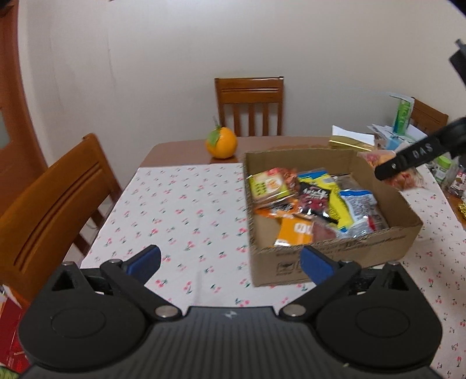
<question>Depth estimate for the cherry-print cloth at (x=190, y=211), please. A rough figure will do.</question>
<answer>0.39 m</answer>
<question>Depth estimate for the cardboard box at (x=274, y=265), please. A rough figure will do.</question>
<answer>0.23 m</answer>
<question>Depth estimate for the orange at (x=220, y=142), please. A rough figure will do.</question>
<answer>0.51 m</answer>
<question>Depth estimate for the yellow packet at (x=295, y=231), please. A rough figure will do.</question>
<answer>0.28 m</answer>
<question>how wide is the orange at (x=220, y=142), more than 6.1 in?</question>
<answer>no</answer>
